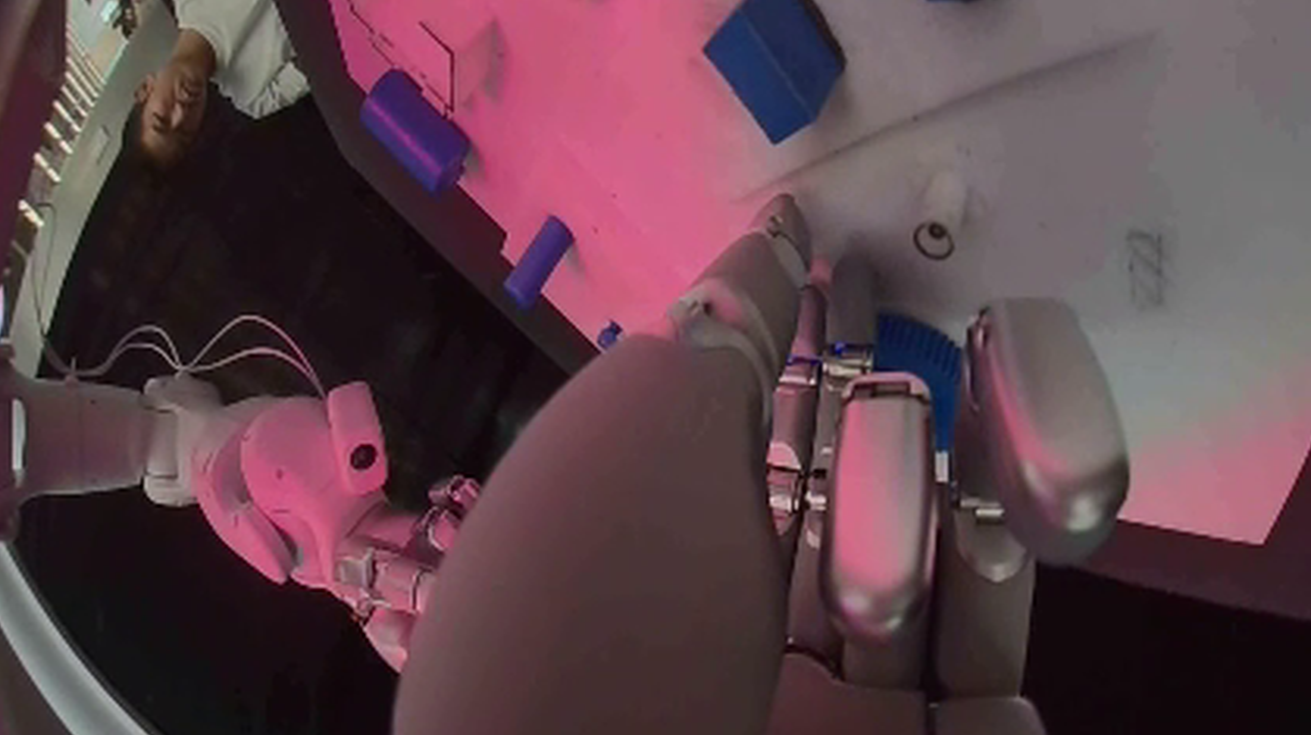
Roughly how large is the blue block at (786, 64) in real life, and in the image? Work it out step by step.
Physical size ≈ 2.0 cm
Opposite edges: (740, 3), (819, 108)
Size in pixels = √((819 - 740)² + (108 - 3)²) = 131 px
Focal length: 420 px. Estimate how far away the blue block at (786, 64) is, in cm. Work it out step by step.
Depth = focal length · physical size / size in pixels = 420 · 2.0 / 131 = 6.4 cm
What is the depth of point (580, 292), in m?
0.255
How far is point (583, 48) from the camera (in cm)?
10.8
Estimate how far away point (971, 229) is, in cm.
8.6
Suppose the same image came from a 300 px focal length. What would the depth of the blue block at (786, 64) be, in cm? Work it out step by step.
Depth = focal length · physical size / size in pixels = 300 · 2.0 / 131 = 4.6 cm
